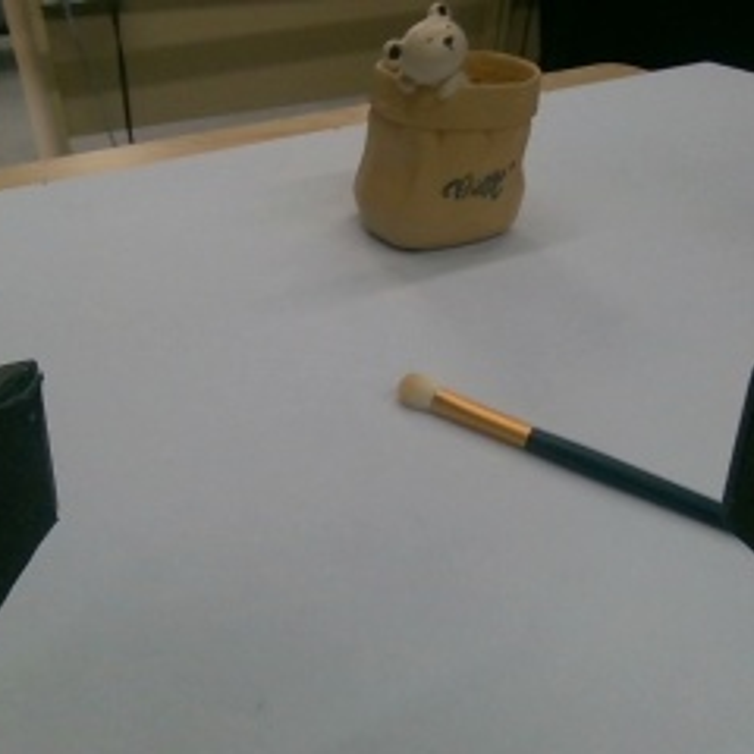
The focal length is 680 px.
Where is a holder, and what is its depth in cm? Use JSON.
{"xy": [444, 164], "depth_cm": 30.6}
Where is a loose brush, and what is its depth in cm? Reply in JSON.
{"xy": [532, 435], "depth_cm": 22.0}
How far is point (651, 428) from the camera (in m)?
0.233
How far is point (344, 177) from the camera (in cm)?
41.0
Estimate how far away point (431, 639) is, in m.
0.171
